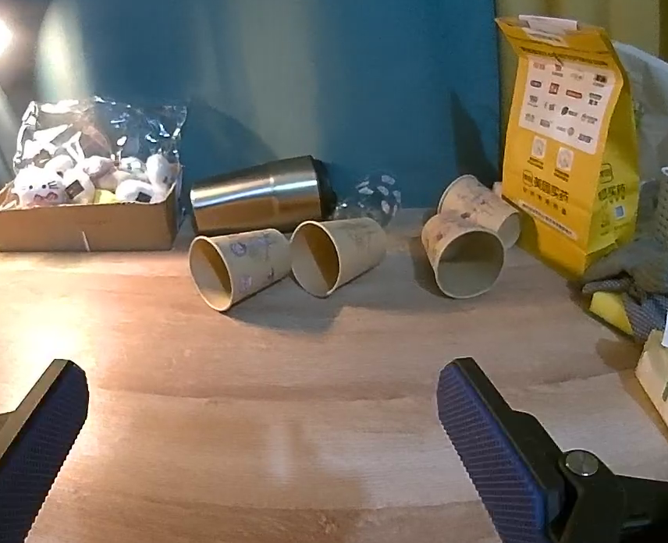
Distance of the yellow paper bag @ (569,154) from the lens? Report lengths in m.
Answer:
0.432 meters.
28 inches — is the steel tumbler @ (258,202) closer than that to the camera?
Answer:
Yes.
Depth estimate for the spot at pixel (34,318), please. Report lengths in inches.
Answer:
16.6 inches.
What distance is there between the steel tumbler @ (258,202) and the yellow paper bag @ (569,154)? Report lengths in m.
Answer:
0.350 meters.
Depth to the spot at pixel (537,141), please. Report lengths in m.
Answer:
0.474 meters.
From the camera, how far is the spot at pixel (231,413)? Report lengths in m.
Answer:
0.338 meters.
